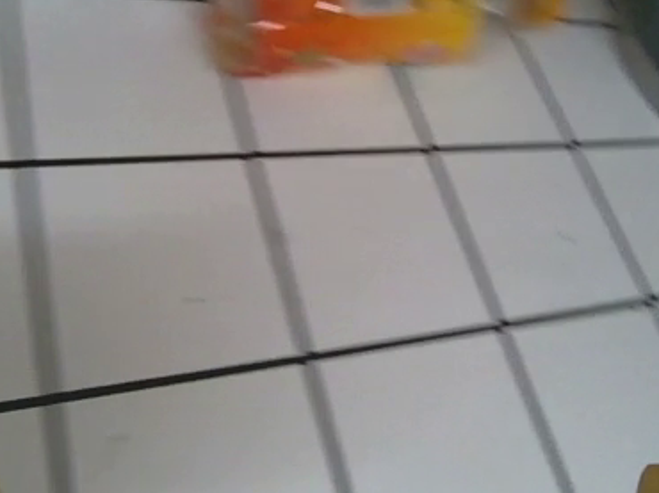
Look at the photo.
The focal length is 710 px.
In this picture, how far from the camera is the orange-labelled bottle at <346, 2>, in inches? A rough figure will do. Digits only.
13

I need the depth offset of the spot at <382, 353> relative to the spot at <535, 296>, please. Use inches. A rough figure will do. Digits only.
-2

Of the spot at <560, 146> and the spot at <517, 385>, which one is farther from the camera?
spot at <560, 146>

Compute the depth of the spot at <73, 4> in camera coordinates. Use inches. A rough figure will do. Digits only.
13

